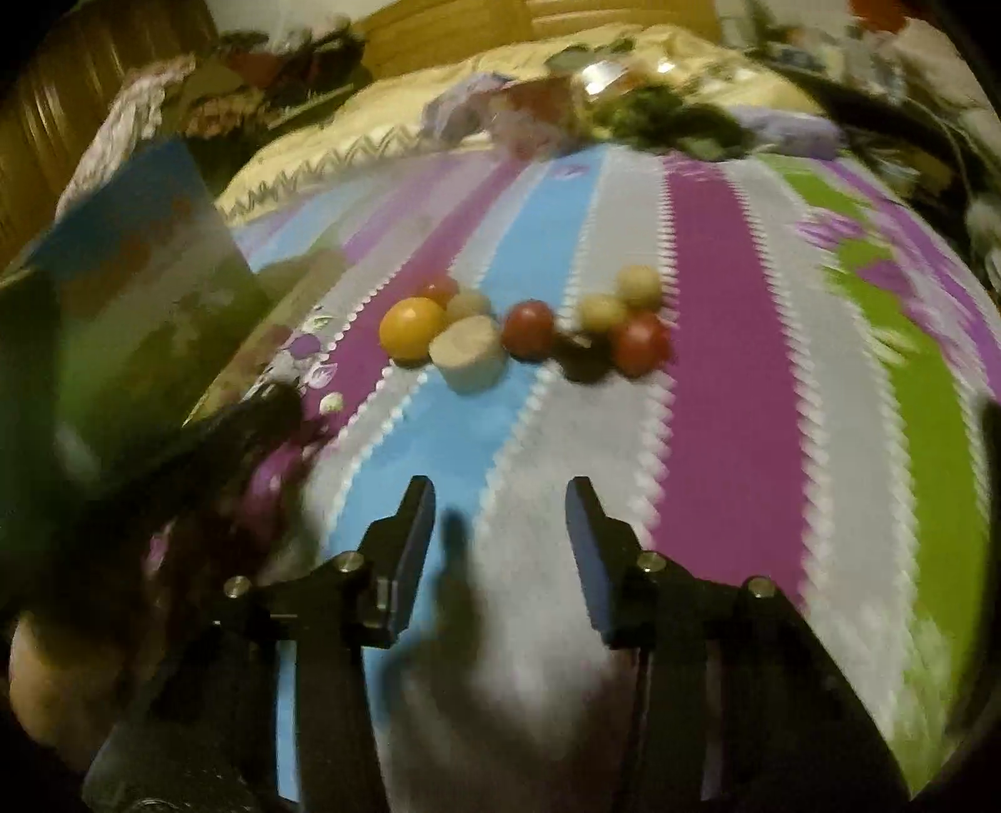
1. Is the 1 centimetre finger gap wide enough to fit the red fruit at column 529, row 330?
nope
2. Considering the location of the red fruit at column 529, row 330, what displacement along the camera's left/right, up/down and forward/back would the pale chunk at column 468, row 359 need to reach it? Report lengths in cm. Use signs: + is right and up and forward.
+2.7, +1.4, +0.5
